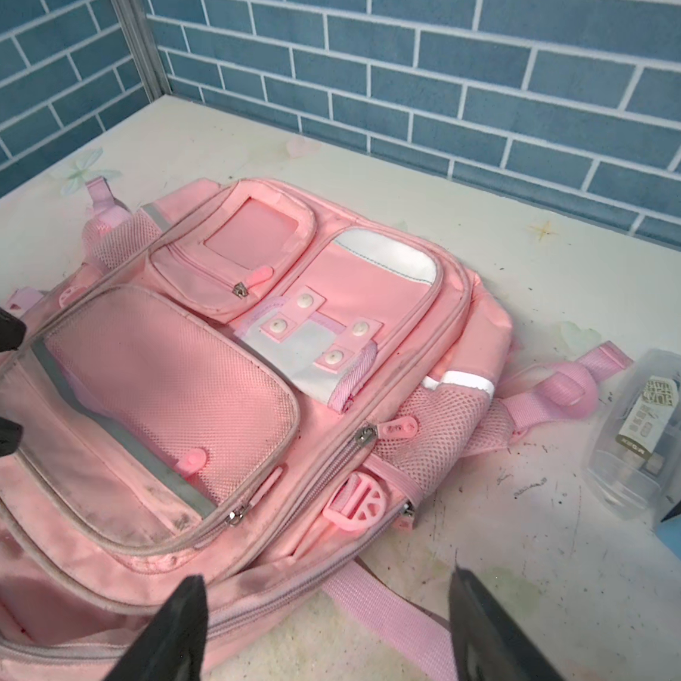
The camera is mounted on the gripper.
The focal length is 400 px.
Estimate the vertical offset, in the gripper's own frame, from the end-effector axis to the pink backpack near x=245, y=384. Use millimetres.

Down by 51 mm.

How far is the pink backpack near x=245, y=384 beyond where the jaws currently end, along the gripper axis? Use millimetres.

182 mm.

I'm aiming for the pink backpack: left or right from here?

Left.

